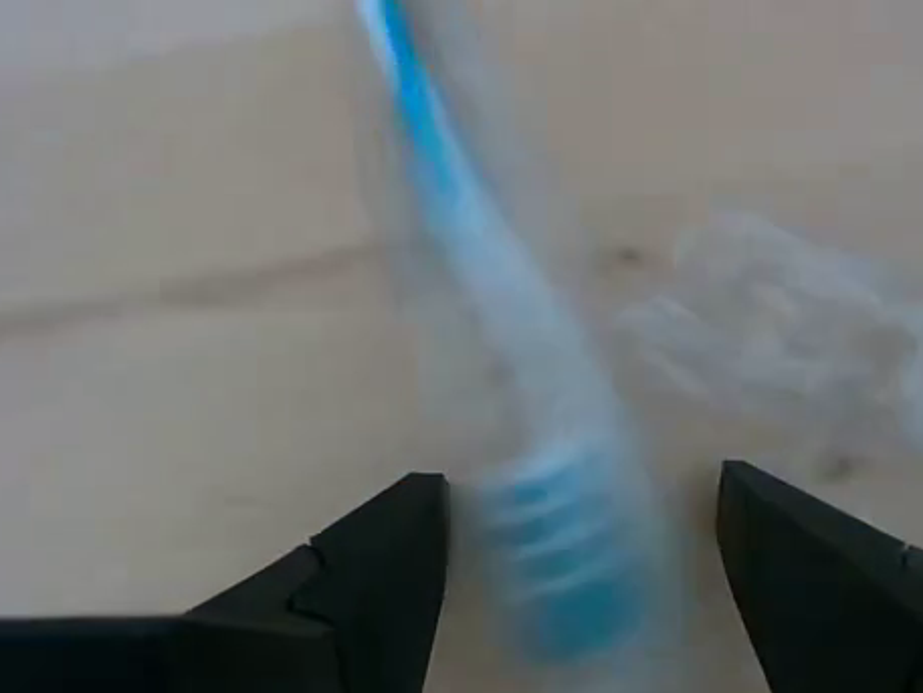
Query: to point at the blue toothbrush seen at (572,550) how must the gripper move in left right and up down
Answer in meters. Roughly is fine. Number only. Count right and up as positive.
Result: (0.00, -0.01)
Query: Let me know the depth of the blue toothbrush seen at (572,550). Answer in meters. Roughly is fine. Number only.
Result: 0.11
